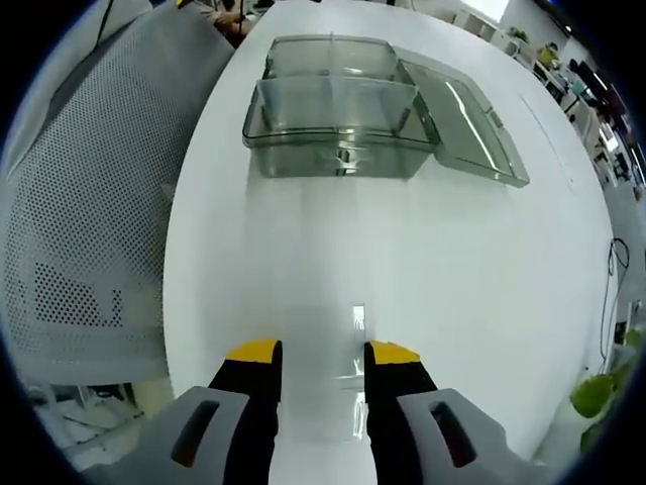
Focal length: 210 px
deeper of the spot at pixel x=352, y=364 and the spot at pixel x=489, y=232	The spot at pixel x=489, y=232.
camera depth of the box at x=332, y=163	126mm.
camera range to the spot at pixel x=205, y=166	148mm.
